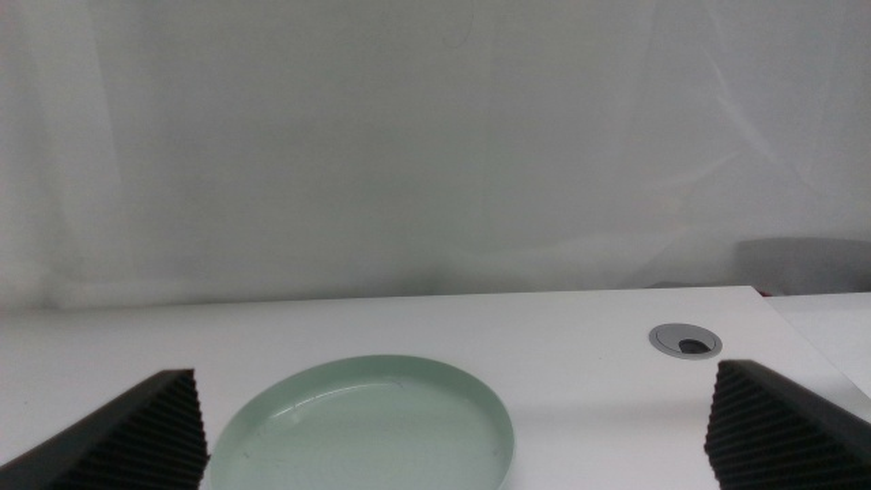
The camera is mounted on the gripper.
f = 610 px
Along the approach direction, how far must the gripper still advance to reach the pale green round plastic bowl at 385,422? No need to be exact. Approx. 0.26 m.
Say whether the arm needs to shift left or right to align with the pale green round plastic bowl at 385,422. Left.
